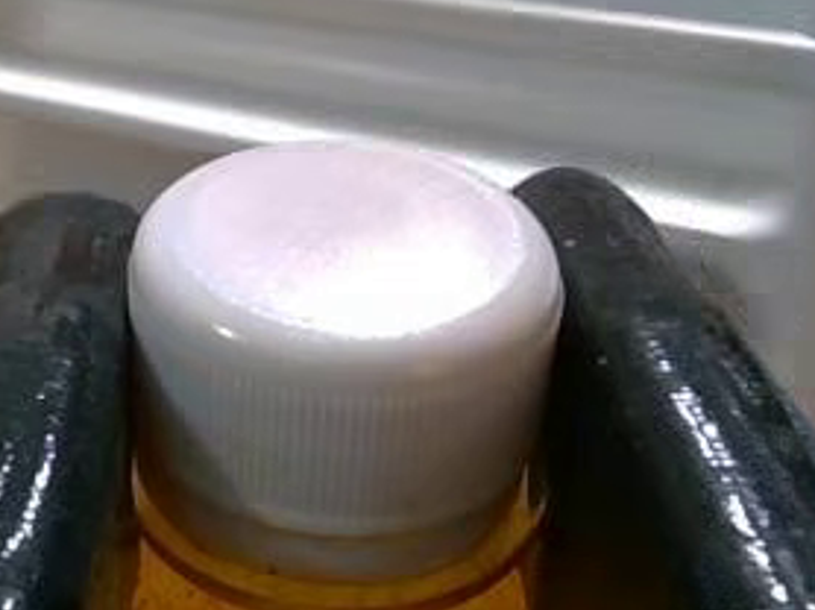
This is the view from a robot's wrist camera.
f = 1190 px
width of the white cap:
2.5 centimetres
